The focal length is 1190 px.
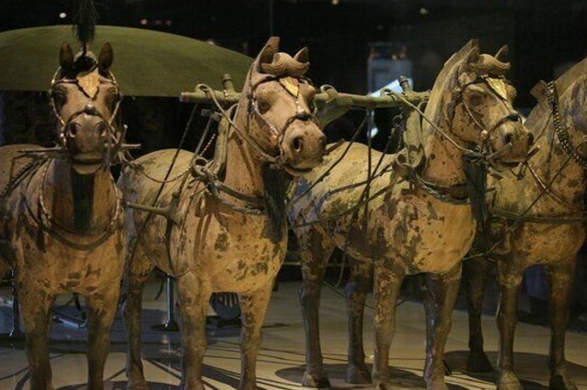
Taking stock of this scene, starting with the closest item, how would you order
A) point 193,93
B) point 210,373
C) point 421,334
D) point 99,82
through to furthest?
point 99,82, point 193,93, point 210,373, point 421,334

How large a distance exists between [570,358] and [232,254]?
3.82 meters

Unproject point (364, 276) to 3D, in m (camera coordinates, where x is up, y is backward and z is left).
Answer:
(-0.57, -8.26, -0.49)

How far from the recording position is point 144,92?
855 centimetres

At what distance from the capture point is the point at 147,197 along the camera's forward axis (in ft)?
24.6

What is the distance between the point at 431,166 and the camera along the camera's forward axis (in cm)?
718

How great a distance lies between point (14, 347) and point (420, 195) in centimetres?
394

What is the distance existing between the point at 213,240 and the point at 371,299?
18.8ft

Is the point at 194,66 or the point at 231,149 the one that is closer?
the point at 231,149

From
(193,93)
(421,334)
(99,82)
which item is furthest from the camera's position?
(421,334)

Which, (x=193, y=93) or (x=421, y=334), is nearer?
(x=193, y=93)

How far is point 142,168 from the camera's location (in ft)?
24.2

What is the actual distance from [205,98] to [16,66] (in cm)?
198

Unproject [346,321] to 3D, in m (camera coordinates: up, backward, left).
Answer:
(-1.20, -11.25, -0.50)

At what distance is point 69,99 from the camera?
5884mm

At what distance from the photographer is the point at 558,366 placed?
8.00 metres

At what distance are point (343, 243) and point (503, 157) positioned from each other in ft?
4.84

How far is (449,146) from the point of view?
281 inches

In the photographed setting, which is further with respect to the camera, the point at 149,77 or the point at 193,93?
the point at 149,77

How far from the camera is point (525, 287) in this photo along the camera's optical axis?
1171cm

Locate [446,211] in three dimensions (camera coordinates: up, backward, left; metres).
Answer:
(-0.10, -7.16, -0.92)

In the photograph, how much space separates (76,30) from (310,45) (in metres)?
6.08

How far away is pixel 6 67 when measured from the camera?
837 centimetres
